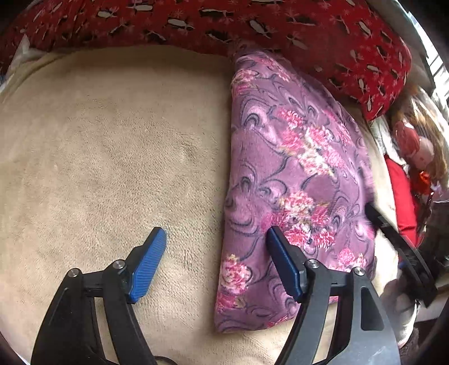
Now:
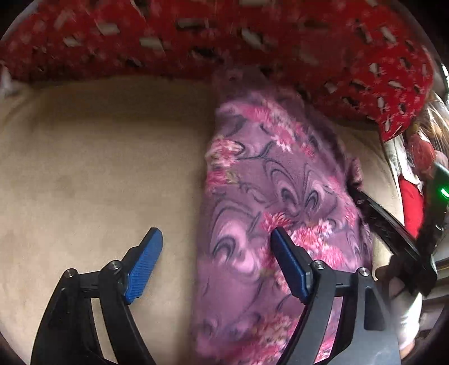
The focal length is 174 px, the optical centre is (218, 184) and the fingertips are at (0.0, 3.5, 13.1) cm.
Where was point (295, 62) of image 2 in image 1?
[290, 47]
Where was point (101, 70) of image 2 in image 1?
[126, 41]
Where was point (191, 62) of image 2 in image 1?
[208, 41]
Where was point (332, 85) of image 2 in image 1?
[319, 67]
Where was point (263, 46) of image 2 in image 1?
[266, 34]
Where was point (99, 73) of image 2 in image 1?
[124, 44]
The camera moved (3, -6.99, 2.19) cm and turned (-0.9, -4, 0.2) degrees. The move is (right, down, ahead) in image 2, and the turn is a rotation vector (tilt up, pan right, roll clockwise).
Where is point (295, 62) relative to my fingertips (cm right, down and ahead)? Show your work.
Match in image 1: (290, 47)
Lens distortion: too large to triangulate
Depth ≈ 15.7 cm
Right of the camera ≈ 9.5 cm
Down from the camera ≈ -14.9 cm
Offset = (right, down, depth) − fingertips = (9.5, -14.9, 15.7) − (0.0, 3.5, 13.1) = (9.5, -18.4, 2.6) cm
Between the fingers? no
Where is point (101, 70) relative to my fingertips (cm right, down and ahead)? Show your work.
Match in image 1: (126, 41)
Lens distortion: too large to triangulate
Depth ≈ 15.5 cm
Right of the camera ≈ -16.0 cm
Down from the camera ≈ -15.6 cm
Offset = (right, down, depth) − fingertips = (-16.0, -15.6, 15.5) − (0.0, 3.5, 13.1) = (-16.0, -19.1, 2.4) cm
Between the fingers? no
